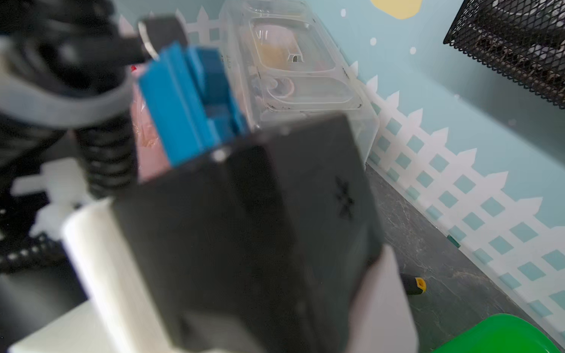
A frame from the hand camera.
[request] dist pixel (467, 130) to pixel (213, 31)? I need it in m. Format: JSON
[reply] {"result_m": 0.652}
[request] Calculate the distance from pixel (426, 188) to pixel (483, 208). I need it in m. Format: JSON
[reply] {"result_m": 0.114}
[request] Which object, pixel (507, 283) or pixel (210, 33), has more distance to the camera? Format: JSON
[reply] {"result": "pixel (210, 33)"}
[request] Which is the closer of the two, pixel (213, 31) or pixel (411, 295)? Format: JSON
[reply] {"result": "pixel (411, 295)"}
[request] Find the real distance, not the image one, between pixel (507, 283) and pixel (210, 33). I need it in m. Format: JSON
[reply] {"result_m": 0.893}
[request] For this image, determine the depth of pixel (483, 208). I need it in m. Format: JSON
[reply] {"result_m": 0.481}
